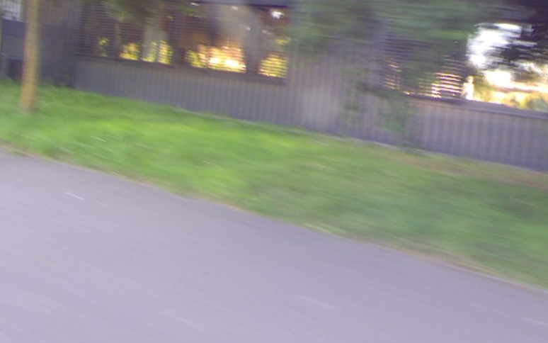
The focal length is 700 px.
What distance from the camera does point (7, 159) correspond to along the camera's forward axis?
9.72 m

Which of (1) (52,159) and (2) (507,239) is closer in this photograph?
(2) (507,239)

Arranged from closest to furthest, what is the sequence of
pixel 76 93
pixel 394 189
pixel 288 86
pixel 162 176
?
pixel 394 189
pixel 162 176
pixel 288 86
pixel 76 93

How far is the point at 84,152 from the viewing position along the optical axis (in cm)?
993

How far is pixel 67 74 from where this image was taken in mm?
20914

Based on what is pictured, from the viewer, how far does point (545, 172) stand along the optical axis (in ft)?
38.8

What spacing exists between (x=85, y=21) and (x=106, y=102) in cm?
393

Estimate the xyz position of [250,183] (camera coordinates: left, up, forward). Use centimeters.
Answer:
(25, -14, 834)

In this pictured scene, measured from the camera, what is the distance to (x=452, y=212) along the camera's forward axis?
7317 millimetres

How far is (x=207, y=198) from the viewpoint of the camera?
7957 millimetres

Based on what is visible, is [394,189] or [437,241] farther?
[394,189]

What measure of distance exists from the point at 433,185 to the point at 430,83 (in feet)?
10.5

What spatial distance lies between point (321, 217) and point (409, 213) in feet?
2.91

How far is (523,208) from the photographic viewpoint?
799 centimetres

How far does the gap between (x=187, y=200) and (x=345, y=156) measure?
391 centimetres

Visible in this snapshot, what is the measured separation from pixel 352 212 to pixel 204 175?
2238 millimetres

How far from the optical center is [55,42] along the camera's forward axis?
835 inches

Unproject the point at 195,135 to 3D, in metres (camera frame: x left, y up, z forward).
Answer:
(1.28, 0.62, 12.31)

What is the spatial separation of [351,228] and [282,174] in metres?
2.22

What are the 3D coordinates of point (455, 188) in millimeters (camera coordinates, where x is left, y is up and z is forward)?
(-2302, -214, 8679)

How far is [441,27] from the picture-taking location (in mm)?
5430

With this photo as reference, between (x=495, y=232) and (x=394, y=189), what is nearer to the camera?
(x=495, y=232)

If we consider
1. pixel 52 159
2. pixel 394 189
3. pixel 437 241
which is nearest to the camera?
pixel 437 241
